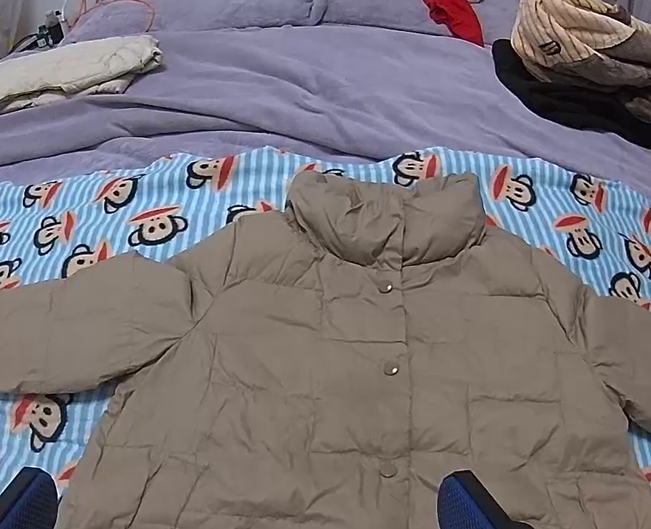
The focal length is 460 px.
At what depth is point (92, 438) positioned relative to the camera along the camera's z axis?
0.36 m

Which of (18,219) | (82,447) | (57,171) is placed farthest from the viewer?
(57,171)

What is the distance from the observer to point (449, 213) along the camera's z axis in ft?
1.67

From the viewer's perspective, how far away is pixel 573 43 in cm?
69.3

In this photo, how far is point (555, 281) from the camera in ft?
1.59

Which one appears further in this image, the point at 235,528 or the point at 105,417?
the point at 105,417

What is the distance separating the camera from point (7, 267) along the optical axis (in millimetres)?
519

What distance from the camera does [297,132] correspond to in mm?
701

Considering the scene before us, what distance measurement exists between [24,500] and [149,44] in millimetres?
989

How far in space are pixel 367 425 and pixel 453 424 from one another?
7.9cm

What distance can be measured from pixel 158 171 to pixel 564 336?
0.58 metres

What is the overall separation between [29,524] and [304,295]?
407mm

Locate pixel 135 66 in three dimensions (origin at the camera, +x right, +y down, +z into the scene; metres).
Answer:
(-0.360, -0.416, 0.808)

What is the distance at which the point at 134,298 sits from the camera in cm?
44.8

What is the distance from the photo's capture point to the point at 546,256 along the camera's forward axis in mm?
517

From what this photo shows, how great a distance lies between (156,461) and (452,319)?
1.059ft

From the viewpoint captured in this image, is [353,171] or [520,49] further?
[520,49]

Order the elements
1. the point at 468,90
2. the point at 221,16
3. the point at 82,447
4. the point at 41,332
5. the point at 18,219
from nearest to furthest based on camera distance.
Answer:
the point at 82,447
the point at 41,332
the point at 18,219
the point at 468,90
the point at 221,16

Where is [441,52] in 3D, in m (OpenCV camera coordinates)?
(0.276, -0.483, 0.934)

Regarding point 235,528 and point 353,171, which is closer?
point 235,528

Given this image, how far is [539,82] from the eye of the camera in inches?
30.76

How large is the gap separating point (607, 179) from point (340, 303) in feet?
1.79

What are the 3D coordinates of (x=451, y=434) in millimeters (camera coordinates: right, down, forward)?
(115, 144, 372)
